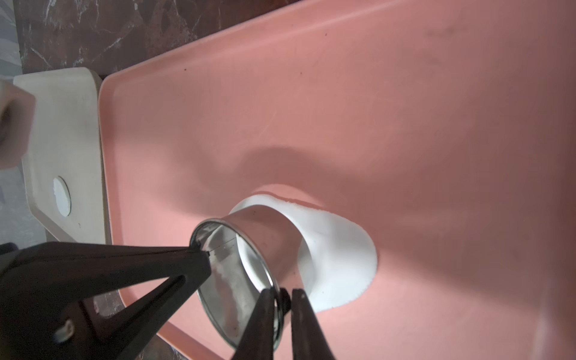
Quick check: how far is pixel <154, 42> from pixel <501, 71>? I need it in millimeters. approximately 258mm
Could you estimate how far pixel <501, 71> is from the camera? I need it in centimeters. approximately 8cm
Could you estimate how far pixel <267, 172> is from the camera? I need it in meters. approximately 0.15m
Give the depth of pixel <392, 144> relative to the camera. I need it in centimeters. approximately 11cm
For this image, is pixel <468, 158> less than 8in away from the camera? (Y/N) Y
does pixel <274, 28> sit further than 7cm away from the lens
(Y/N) Y
